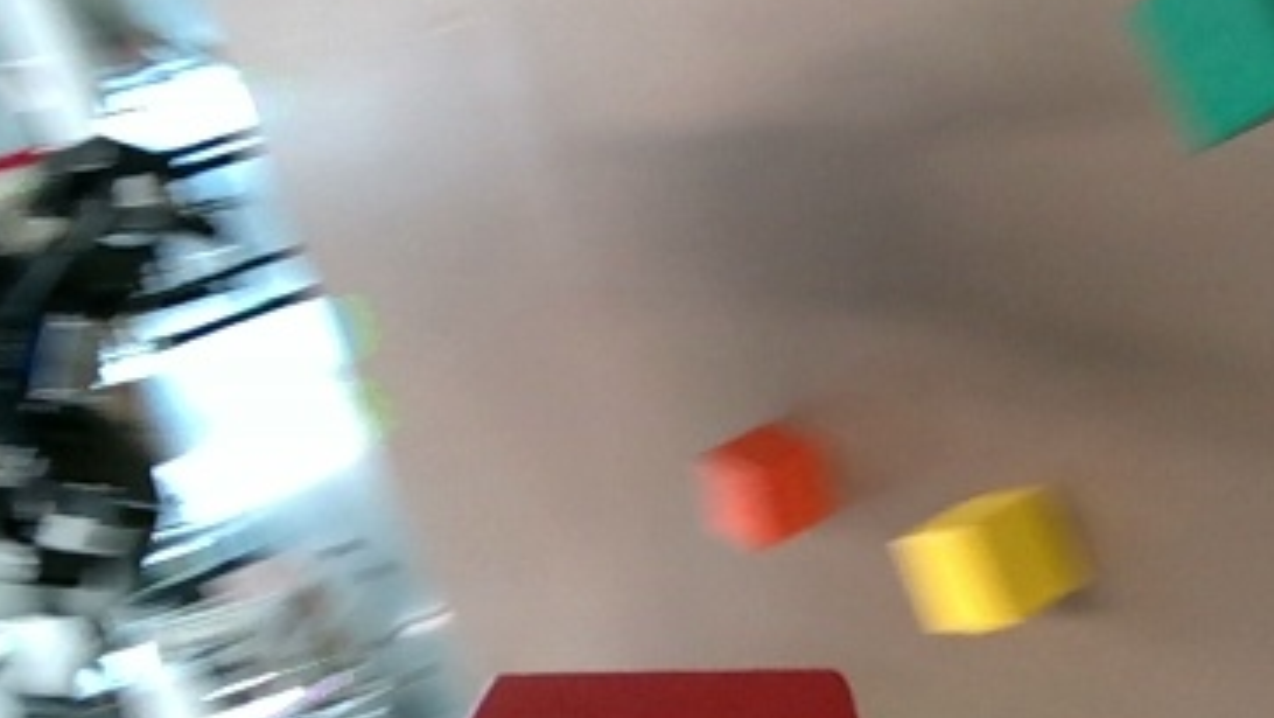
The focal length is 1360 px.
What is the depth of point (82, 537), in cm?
47.2
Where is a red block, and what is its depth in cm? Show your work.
Pixel: (764, 485)
Edge pixels: (705, 506), (828, 465)
Span in the image = √((828 − 705)² + (506 − 465)²) = 130 px
Real span ≈ 7.5 cm
Distance = focal length × real span / span in the image = 1360 × 7.5 / 130 = 78.5 cm
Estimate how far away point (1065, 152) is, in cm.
52.1
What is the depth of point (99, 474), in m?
0.47
